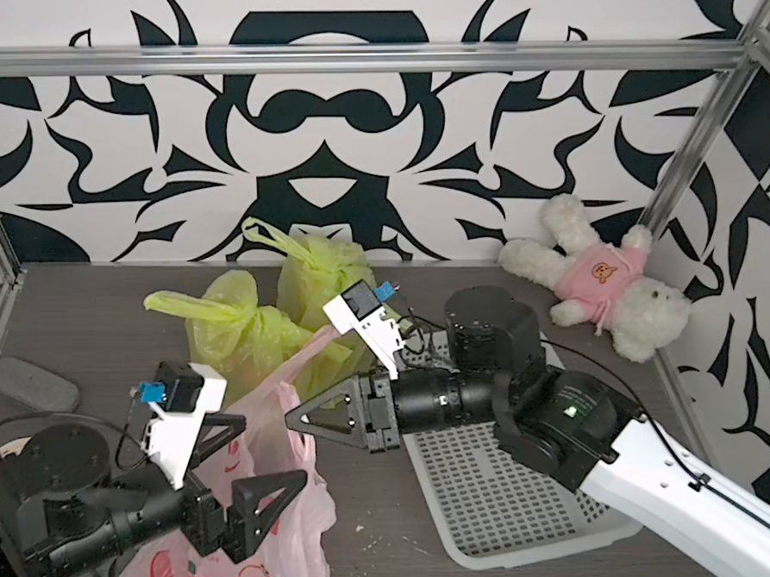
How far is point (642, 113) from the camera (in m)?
1.035
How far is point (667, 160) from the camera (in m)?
1.106
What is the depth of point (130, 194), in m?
1.140
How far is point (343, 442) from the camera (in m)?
0.583
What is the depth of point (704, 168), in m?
1.067
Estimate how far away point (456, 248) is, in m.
1.255
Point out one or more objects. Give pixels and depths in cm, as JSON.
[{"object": "grey oval stone", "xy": [51, 395], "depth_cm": 100.8}, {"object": "white plush bunny pink shirt", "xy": [610, 289], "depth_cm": 108.9}]
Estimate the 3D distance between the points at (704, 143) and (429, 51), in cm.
47.5
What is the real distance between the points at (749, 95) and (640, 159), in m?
0.174
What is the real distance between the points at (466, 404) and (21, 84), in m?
0.843
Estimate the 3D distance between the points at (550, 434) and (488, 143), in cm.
72.7
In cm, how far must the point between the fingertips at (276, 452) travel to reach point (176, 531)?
11.7
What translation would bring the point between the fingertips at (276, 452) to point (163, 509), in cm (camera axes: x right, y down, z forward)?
-8.4, 2.8, -8.2
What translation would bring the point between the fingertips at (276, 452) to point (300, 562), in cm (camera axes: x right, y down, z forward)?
2.2, 11.8, 5.8
